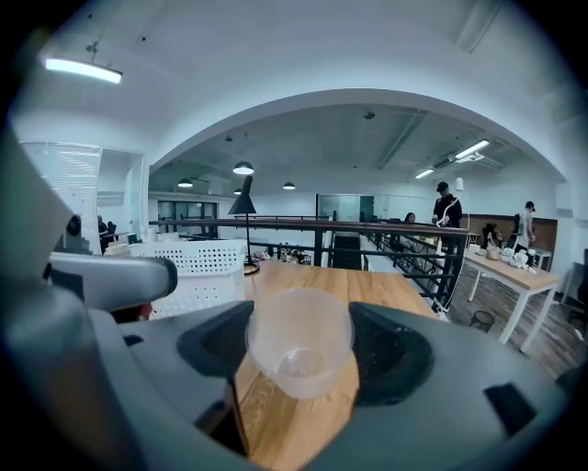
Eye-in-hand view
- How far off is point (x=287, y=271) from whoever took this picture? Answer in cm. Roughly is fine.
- The depth is 70 centimetres.
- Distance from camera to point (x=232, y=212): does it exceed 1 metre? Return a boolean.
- false
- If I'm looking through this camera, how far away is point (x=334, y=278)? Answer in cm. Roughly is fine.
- Depth: 63 centimetres.
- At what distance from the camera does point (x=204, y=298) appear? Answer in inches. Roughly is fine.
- Depth: 7 inches.
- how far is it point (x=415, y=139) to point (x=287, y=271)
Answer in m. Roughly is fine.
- Estimated: 4.91 metres.
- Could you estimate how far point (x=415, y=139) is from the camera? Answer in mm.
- Estimated at 2786 millimetres.
